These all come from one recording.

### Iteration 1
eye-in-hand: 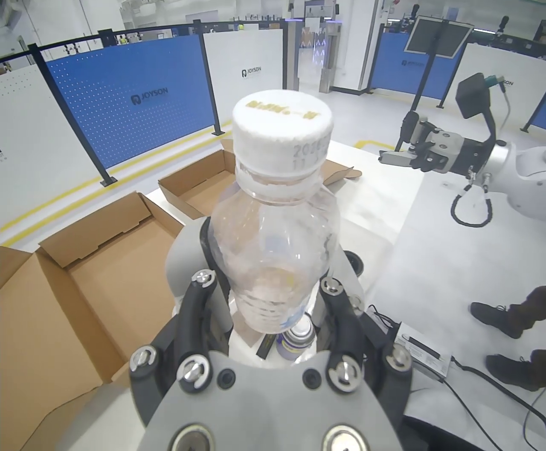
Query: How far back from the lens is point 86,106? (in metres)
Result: 1.7 metres.
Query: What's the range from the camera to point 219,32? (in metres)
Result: 2.1 metres.

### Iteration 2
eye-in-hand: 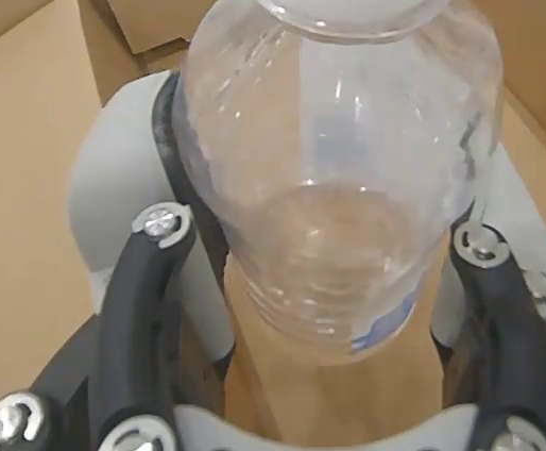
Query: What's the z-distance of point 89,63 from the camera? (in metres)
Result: 0.3 metres.

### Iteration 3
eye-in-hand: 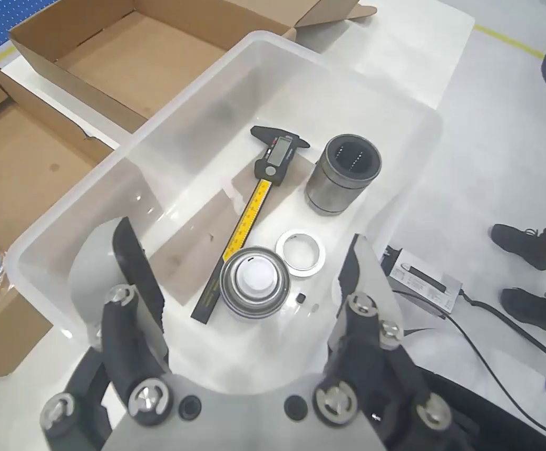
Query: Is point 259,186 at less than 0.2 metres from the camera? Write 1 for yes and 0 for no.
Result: 0
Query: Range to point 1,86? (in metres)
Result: 0.3 metres.

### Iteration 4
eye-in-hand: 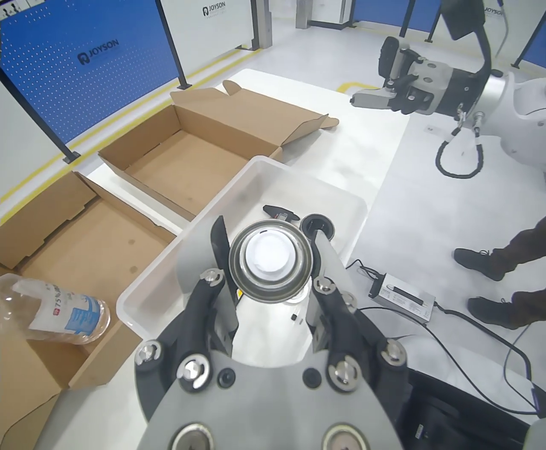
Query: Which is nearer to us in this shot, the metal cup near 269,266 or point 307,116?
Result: The metal cup near 269,266.
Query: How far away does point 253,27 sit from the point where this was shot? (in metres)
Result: 2.7 metres.

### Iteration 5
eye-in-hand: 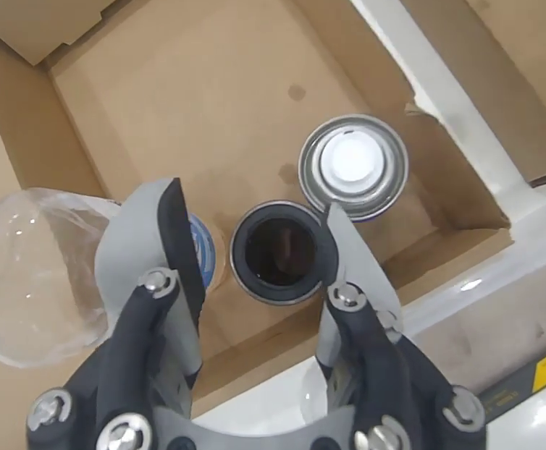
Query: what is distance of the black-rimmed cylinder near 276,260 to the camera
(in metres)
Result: 0.2 metres.

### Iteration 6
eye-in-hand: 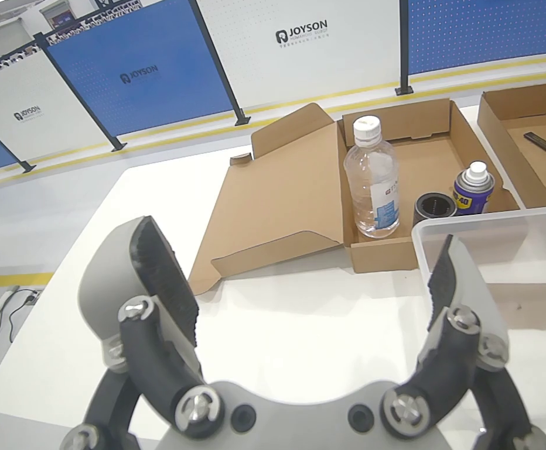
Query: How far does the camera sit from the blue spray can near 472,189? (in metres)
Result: 0.3 metres.
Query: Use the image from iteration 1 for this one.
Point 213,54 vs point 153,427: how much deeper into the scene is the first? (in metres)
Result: 2.2 metres.
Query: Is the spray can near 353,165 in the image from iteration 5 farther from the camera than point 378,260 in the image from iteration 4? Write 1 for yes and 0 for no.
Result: 0
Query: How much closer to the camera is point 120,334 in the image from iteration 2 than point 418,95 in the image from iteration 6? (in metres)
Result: 2.0 metres.
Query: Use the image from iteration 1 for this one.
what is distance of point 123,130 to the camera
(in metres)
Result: 2.0 metres.
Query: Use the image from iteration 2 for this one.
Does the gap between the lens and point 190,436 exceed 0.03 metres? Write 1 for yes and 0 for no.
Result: 1
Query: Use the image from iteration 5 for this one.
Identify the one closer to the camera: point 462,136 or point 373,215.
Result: Point 373,215.
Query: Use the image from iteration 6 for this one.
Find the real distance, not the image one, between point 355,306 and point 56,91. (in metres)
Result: 3.7 metres.
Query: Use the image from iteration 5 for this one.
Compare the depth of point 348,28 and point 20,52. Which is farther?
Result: Point 20,52.
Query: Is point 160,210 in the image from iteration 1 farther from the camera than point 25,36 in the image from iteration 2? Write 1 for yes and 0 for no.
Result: 1
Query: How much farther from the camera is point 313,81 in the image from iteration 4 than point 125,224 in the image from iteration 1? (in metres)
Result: 1.8 metres.
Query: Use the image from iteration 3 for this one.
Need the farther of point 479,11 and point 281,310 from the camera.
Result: Point 479,11.
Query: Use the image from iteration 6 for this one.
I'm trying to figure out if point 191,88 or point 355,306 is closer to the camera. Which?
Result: Point 355,306.
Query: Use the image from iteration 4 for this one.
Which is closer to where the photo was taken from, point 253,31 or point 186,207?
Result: Point 186,207.
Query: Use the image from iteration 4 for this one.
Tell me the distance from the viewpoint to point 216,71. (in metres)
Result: 2.5 metres.
